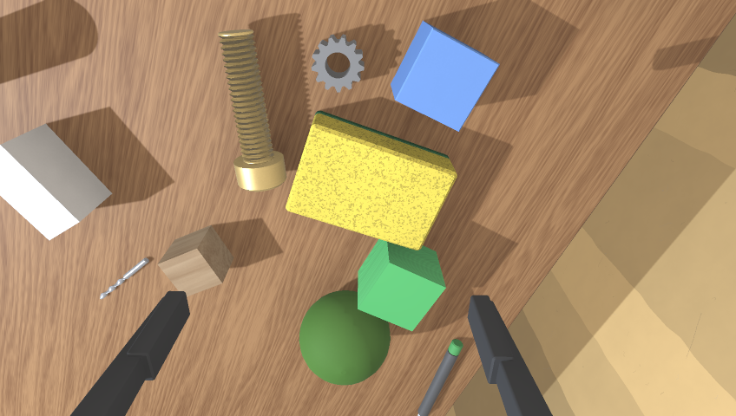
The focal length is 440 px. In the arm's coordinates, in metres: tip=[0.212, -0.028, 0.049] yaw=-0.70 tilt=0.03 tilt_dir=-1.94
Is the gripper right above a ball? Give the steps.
Ball: pixel (343, 340)
Going straight down, the gripper lands at: (343, 157)
Gap right in the image ~ 0.000 m
Gap up in the image ~ -0.119 m
Image right, in the arm's axes = (cos(yaw), sin(yaw)) = (cos(-0.70), sin(-0.70)) = (0.765, -0.644)
Image up, in the arm's axes = (-sin(yaw), cos(yaw)) = (0.644, 0.765)
Move = gap right * image right + gap up * image up = 0.000 * (0.765, -0.644) + (-0.119) * (0.644, 0.765) = (-0.077, -0.091) m
New position = tip + move = (0.212, -0.028) + (-0.077, -0.091) = (0.135, -0.119) m
Length of the move = sqrt((-0.077)**2 + (-0.091)**2) = 0.119 m
Lined up (within 0.02 m)? 0.119 >= 0.02, so no
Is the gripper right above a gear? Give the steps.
Gear: pixel (333, 75)
Going straight down, the gripper lands at: (343, 157)
Gap right in the image ~ -0.006 m
Gap up in the image ~ 0.043 m
Image right, in the arm's axes = (cos(yaw), sin(yaw)) = (cos(-0.70), sin(-0.70)) = (0.765, -0.644)
Image up, in the arm's axes = (-sin(yaw), cos(yaw)) = (0.644, 0.765)
Move = gap right * image right + gap up * image up = -0.006 * (0.765, -0.644) + 0.043 * (0.644, 0.765) = (0.023, 0.037) m
New position = tip + move = (0.212, -0.028) + (0.023, 0.037) = (0.235, 0.009) m
Length of the move = sqrt(0.023**2 + 0.037**2) = 0.044 m
Lined up (within 0.02 m)? 0.044 >= 0.02, so no
